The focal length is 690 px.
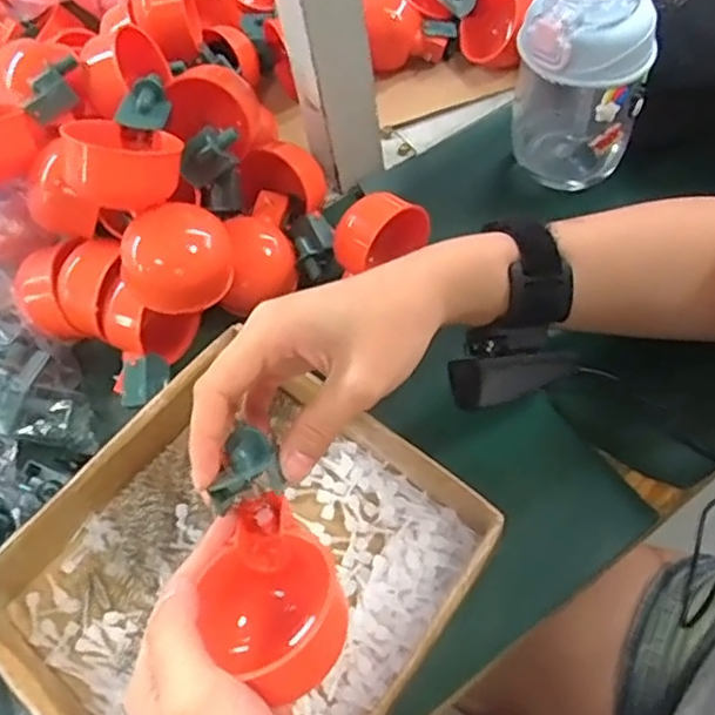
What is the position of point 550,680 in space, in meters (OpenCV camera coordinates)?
(0.141, 0.233, 0.512)

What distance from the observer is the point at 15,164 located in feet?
1.41

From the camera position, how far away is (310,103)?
455mm

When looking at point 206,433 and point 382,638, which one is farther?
point 382,638

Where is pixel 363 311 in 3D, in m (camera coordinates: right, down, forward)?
(0.003, -0.020, 0.298)

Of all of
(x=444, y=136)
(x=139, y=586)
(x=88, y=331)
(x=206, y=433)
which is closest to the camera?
(x=206, y=433)

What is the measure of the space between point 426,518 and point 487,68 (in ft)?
1.24

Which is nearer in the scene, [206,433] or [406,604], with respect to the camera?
[206,433]

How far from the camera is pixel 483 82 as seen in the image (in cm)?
54.8

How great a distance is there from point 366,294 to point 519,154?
25.8cm

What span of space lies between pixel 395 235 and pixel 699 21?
0.868ft

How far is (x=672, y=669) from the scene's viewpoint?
0.47m

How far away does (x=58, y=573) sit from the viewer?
38.1 centimetres

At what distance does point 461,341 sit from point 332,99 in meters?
0.18

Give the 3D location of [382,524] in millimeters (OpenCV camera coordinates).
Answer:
(14, 87, 370)

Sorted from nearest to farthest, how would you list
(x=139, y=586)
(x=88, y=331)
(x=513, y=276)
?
1. (x=513, y=276)
2. (x=139, y=586)
3. (x=88, y=331)

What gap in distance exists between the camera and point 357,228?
43.6 cm

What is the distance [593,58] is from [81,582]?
15.85 inches

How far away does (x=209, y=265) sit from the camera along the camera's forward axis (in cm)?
40.3

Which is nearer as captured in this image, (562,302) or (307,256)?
(562,302)

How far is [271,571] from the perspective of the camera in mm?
313

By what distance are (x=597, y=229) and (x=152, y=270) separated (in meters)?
0.24

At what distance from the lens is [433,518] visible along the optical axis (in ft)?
1.18
